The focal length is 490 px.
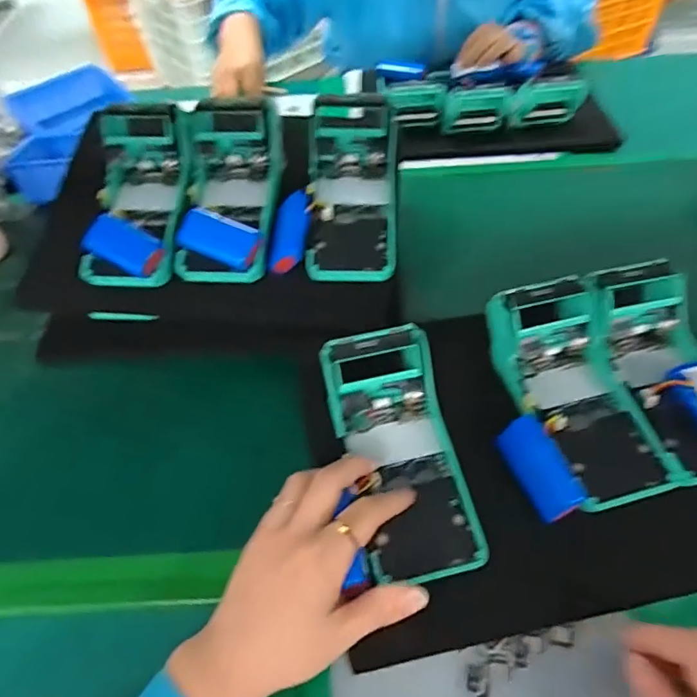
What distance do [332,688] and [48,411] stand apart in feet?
1.171

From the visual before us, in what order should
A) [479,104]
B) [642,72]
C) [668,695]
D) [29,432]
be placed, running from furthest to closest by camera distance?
[642,72], [479,104], [29,432], [668,695]

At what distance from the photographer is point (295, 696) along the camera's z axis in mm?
301

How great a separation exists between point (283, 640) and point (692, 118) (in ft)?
5.427

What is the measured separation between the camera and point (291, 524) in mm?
308

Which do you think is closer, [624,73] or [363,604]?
[363,604]

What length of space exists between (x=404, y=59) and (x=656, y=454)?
760 mm

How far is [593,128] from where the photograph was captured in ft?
2.177

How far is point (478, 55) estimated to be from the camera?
70.4 cm

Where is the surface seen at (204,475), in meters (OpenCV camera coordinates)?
(-0.146, 0.129, 0.502)

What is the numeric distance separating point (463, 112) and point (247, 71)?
31.6 cm

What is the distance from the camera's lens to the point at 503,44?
0.694m

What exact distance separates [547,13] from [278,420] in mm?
740

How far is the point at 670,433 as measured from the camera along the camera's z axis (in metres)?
0.360

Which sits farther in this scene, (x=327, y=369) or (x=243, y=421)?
(x=243, y=421)

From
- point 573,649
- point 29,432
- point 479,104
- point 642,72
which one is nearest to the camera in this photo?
point 573,649

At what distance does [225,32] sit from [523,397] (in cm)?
71.6

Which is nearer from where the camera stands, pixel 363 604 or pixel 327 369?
pixel 363 604

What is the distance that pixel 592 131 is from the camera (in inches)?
26.14

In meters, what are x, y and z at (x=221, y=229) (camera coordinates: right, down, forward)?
(-0.109, -0.102, 0.422)

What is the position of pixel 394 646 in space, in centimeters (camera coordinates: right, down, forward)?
(2.9, 18.7, 30.8)

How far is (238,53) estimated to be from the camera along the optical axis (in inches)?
29.60

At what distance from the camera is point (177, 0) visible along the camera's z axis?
1.736m
